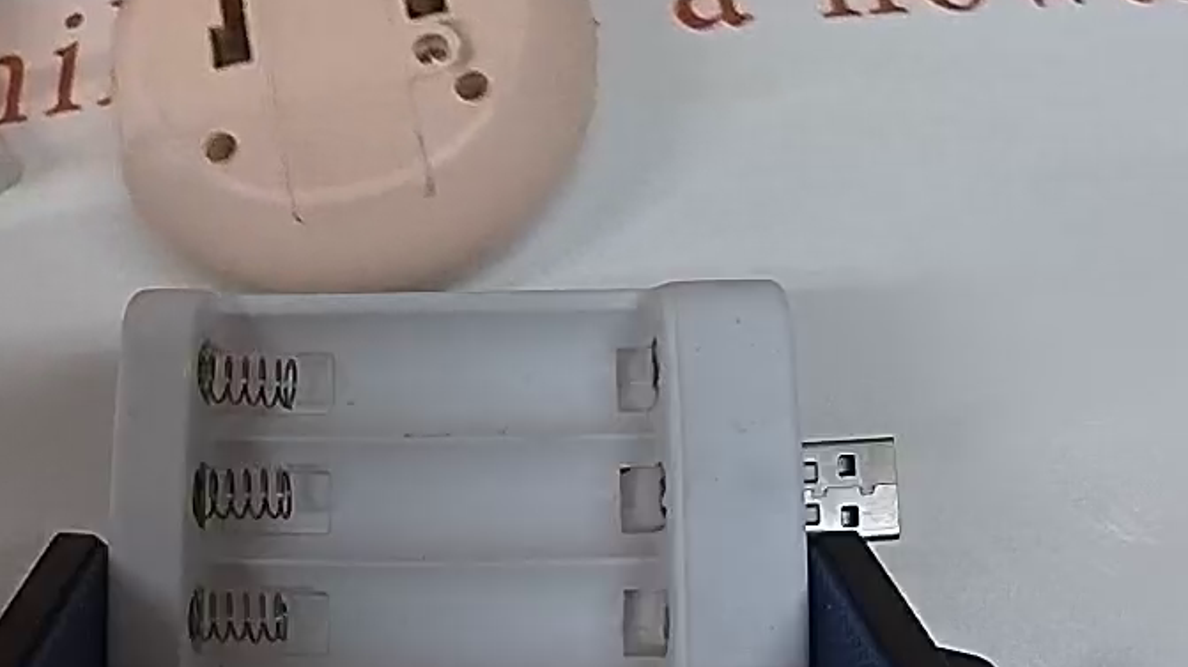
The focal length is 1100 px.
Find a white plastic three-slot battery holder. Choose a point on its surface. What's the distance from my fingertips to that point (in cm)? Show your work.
Where the fingertips would meet: at (465, 566), depth ≈ 12.9 cm
White plastic three-slot battery holder: at (404, 503), depth ≈ 11.6 cm
Ahead = object depth − fingertip depth = 11.6 − 12.9 = -1.3 cm
Right of the fingertips ≈ -0.7 cm
Down from the fingertips ≈ -1.1 cm
Total distance = √(ahead² + right² + down²) = √((-1.3)² + (-0.7)² + (-1.1)²) = 1.8 cm
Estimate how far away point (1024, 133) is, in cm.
16.7
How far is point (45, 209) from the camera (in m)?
0.177
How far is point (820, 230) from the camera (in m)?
0.163
